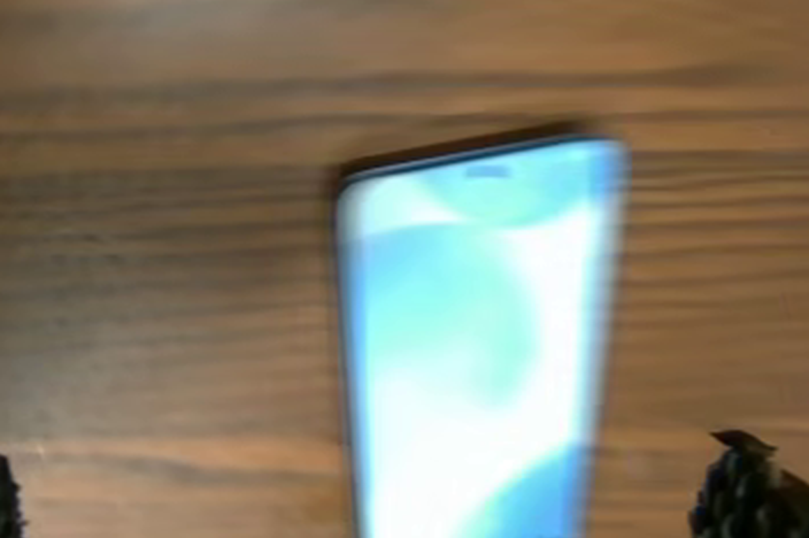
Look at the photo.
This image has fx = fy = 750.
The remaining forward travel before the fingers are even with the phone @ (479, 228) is 95 mm.
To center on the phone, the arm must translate right.
